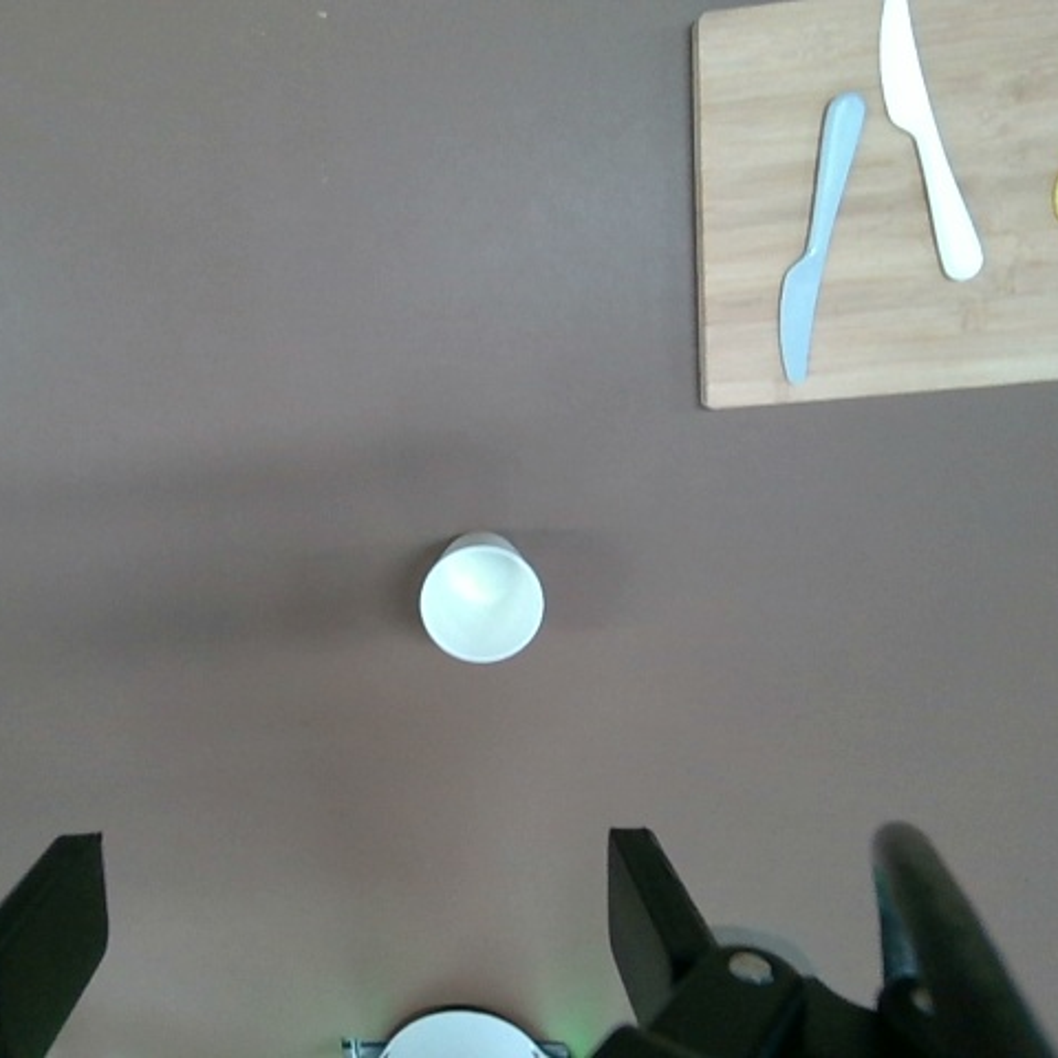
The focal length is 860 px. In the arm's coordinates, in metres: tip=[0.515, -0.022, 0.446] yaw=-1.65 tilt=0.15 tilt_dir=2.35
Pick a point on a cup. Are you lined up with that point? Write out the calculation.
Cup: at (483, 596)
Spot straight below the gripper: (452, 472)
Offset right in the picture ~ 0.022 m
Offset up in the picture ~ -0.074 m
Picture right, in the arm's axes = (cos(yaw), sin(yaw)) = (cos(-1.65), sin(-1.65)) = (-0.079, -0.997)
Picture up, in the arm's axes = (-sin(yaw), cos(yaw)) = (0.997, -0.079)
Move = offset right * picture right + offset up * picture up = 0.022 * (-0.079, -0.997) + (-0.074) * (0.997, -0.079) = (-0.076, -0.016) m
Goal = tip + move = (0.515, -0.022) + (-0.076, -0.016) = (0.439, -0.038) m
Length of the move = sqrt((-0.076)**2 + (-0.016)**2) = 0.078 m
Lined up (within 0.02 m)? 0.078 >= 0.02, so no
